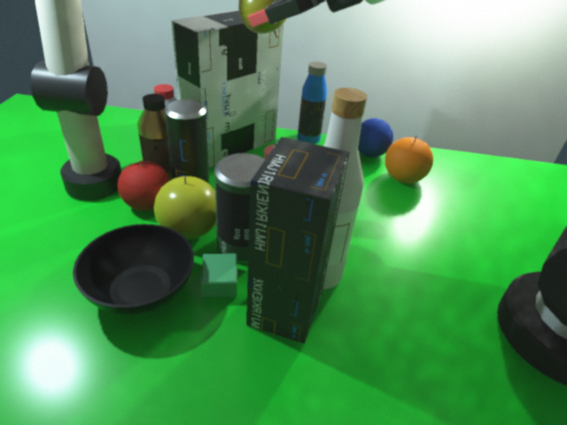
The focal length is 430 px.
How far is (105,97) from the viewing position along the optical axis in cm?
56.5

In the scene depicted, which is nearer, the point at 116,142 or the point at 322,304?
the point at 322,304

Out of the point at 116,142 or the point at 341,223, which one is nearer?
the point at 341,223

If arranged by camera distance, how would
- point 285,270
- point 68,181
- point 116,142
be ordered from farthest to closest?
point 116,142 → point 68,181 → point 285,270

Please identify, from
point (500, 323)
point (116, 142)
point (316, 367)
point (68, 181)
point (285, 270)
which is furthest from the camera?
point (116, 142)

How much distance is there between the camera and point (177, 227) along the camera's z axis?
20.35 inches

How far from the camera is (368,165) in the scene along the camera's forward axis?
0.73 m

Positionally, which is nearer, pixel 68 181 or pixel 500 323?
pixel 500 323

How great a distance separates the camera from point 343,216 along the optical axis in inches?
17.35

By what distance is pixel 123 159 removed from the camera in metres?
0.69

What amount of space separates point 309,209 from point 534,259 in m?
0.40

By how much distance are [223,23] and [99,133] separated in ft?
0.74

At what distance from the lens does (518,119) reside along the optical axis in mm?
1066

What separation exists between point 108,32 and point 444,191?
893 millimetres

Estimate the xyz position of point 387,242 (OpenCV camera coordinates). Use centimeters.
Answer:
(14.2, 4.0, 58.3)

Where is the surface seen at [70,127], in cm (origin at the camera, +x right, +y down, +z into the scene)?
(-27.2, -10.9, 54.8)

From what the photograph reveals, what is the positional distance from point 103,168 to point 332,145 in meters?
0.36

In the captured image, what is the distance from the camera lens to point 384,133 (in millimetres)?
709

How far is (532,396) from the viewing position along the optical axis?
16.61 inches

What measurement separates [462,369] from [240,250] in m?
0.27

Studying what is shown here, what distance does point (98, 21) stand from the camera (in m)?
1.05

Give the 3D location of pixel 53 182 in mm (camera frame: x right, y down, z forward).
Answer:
(-338, -44, 631)

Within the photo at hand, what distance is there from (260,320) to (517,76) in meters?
0.91
